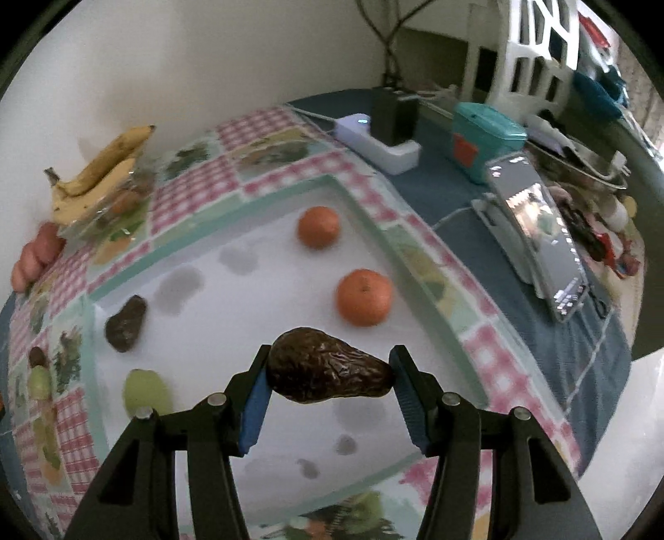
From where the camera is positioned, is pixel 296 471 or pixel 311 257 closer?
pixel 296 471

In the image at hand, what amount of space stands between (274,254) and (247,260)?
0.086 feet

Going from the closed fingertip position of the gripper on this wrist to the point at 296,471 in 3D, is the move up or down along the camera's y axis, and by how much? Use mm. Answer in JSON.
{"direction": "down", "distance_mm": 88}

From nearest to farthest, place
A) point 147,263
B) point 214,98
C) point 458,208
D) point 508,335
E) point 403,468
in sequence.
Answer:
point 403,468 < point 508,335 < point 147,263 < point 458,208 < point 214,98

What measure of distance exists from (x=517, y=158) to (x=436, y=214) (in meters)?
0.11

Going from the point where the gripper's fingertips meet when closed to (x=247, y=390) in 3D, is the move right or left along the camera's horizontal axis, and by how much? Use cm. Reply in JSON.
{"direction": "left", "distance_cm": 3.0}

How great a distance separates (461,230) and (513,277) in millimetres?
71

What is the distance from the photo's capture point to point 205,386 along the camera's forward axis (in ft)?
0.55

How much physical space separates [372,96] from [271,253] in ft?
0.67

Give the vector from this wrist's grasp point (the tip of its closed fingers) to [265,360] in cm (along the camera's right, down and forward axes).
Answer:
(-2.9, -0.5, -2.7)

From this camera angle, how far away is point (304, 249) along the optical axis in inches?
8.69

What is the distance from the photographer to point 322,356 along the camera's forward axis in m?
0.10

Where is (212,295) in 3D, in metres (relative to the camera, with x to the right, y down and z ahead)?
(-0.103, 0.009, 0.204)

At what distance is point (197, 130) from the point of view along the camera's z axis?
1.200ft

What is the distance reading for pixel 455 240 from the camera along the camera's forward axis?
0.22 meters

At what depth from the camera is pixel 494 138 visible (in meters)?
0.20

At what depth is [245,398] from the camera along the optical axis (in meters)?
0.08

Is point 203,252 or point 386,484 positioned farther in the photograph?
point 203,252

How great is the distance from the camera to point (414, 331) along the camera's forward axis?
0.18 meters

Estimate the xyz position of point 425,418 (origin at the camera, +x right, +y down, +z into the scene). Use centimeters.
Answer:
(3.0, 4.2, 6.9)

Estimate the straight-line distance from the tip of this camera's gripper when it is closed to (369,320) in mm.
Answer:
45

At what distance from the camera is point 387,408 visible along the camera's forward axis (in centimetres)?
15.5

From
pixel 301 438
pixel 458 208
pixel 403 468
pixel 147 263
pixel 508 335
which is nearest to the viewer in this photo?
pixel 403 468

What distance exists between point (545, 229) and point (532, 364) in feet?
0.40

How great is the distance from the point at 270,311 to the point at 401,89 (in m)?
0.26

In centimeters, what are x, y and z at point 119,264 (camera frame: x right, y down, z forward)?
(-25.4, -2.5, 22.8)

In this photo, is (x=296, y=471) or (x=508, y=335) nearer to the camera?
(x=296, y=471)
